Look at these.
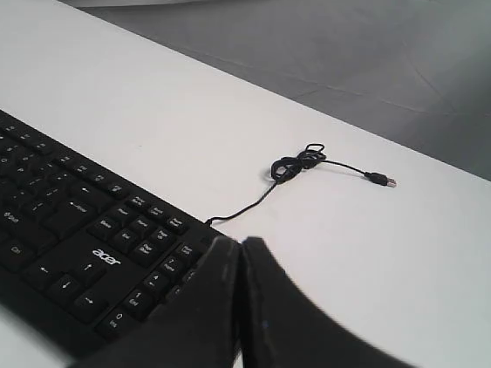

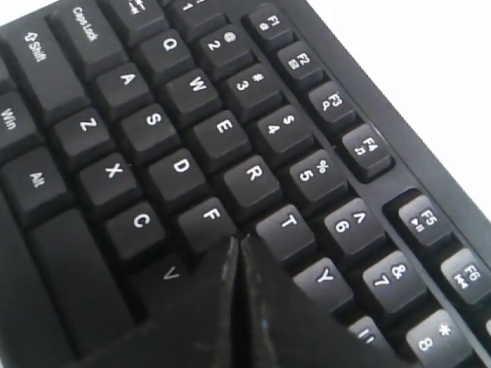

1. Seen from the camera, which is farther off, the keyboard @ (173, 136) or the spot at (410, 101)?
the spot at (410, 101)
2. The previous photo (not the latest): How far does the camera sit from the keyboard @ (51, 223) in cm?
31.6 cm
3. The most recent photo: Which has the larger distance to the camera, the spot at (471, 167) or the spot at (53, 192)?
the spot at (471, 167)
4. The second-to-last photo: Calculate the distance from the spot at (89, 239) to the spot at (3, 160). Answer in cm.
11.5 cm
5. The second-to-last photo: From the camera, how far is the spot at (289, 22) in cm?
93.4 cm
